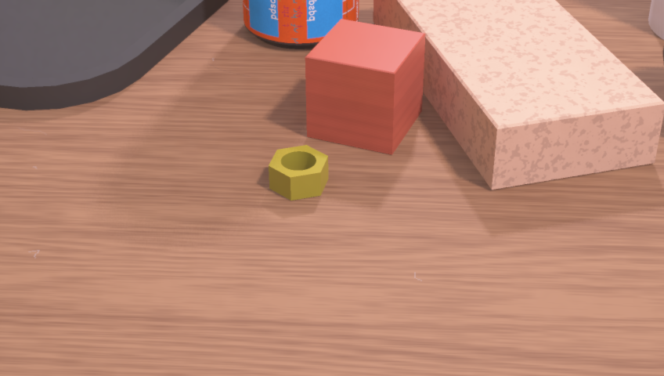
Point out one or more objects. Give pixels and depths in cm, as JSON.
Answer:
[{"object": "block", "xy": [365, 85], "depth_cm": 39.9}]

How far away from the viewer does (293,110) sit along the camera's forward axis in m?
0.440

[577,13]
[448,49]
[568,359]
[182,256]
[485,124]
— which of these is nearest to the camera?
[568,359]

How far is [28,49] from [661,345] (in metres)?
0.301

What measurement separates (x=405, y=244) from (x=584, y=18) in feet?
0.652

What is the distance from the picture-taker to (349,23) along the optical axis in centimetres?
42.6

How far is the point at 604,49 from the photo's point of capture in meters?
0.424

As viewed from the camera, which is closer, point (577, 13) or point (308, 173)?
point (308, 173)

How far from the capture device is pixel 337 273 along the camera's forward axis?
1.155 ft

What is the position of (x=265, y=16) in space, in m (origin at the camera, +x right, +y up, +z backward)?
(-0.029, 0.075, -0.477)

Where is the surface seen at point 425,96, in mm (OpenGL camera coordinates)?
(39, 38, -449)

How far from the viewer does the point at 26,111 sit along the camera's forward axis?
1.445 feet

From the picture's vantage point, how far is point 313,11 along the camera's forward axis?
471 mm

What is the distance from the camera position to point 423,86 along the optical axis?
0.449m

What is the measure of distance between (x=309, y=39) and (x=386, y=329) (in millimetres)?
186

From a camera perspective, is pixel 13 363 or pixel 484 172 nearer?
pixel 13 363

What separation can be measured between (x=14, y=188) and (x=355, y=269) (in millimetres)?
132

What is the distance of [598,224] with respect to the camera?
0.374 meters
